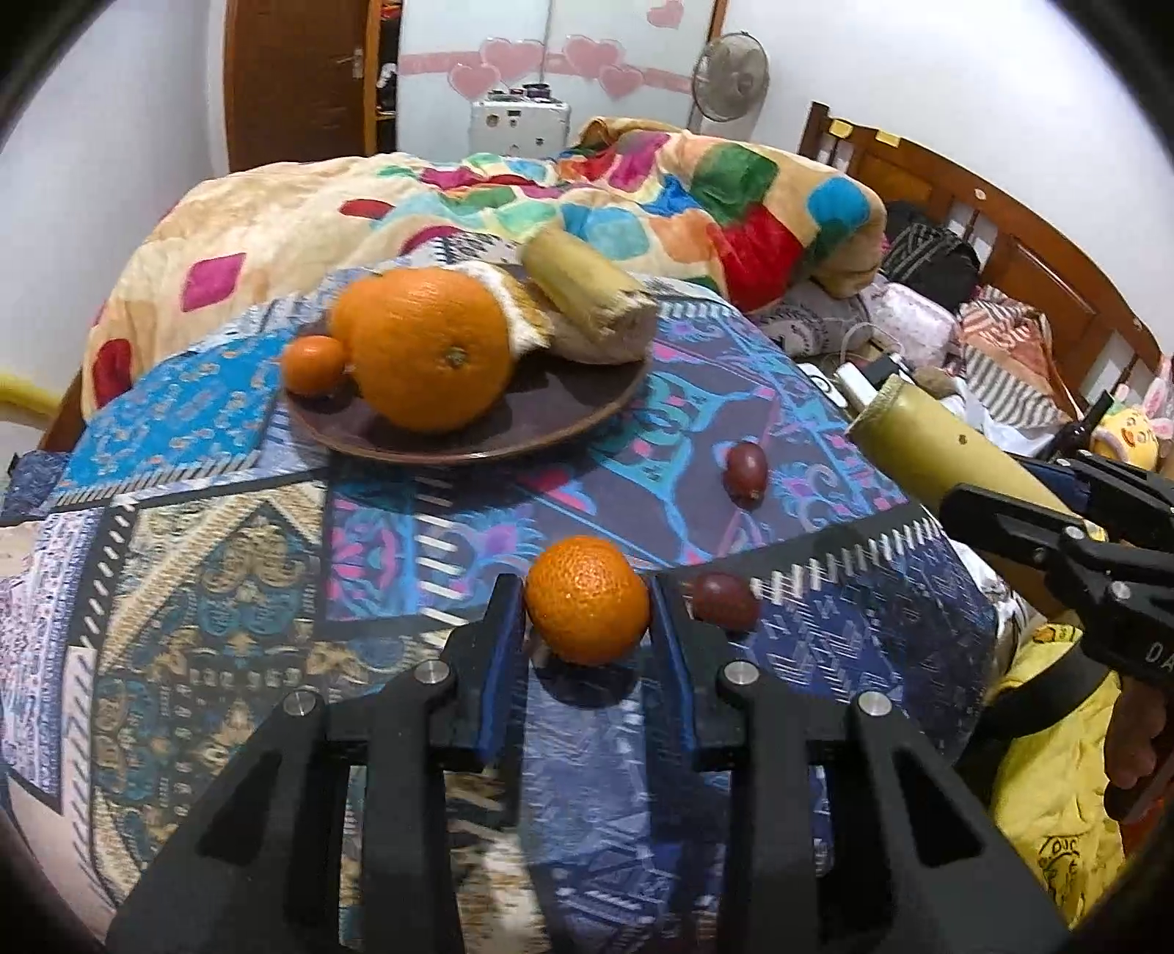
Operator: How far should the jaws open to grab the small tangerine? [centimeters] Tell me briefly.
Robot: 3.1 centimeters, roughly.
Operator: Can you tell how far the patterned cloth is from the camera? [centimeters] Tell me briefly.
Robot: Approximately 14.6 centimeters.
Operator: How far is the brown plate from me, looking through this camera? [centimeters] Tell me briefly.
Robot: Somewhere near 19.9 centimeters.
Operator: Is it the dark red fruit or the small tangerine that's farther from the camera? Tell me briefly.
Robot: The dark red fruit is further away.
